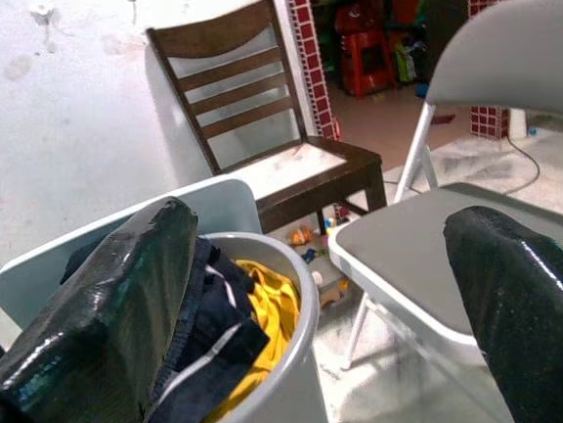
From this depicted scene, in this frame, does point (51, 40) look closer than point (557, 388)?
No

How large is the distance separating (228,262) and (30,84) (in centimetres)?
94.3

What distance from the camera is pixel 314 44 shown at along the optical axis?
4.392 feet

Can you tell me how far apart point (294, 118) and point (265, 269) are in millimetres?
982

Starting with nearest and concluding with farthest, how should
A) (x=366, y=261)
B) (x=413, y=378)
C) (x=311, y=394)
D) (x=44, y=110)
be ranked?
(x=311, y=394) → (x=366, y=261) → (x=413, y=378) → (x=44, y=110)

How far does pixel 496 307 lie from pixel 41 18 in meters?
1.297

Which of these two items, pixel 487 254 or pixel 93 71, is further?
pixel 93 71

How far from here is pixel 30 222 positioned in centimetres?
120.5

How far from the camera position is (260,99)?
4.330 feet

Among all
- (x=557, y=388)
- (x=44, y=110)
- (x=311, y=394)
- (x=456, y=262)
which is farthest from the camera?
(x=44, y=110)

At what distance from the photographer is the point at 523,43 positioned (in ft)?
2.179

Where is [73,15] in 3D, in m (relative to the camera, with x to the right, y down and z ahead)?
(-0.562, -0.530, 1.076)

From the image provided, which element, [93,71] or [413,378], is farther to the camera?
[93,71]

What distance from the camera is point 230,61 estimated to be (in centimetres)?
126.1

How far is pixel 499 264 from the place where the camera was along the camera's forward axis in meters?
0.077

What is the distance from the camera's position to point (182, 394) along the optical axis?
33.2cm

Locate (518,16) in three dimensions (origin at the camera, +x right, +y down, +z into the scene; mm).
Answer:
(412, -339, 676)

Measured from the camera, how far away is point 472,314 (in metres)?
0.090

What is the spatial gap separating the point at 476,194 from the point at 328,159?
0.401 m

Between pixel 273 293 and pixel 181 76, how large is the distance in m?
0.924

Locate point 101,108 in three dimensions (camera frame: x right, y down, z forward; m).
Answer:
(-0.533, -0.305, 1.175)

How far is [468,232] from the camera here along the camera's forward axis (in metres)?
0.091

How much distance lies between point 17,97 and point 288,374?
1.135m
